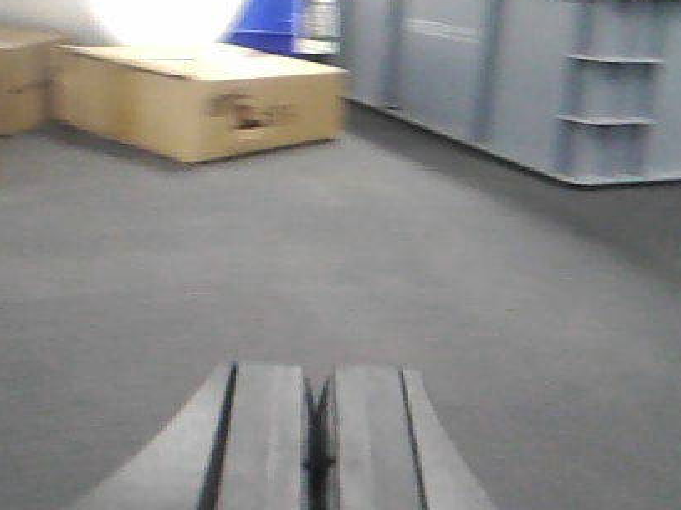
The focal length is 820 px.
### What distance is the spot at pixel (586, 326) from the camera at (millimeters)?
541 mm

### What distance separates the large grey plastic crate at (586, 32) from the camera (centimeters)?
82.4 cm

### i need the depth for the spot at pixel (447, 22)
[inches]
40.5 in

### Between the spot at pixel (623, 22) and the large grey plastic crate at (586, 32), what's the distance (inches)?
1.3 in

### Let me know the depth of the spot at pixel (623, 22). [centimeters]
81.6 cm

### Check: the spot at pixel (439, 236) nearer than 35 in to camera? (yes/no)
yes

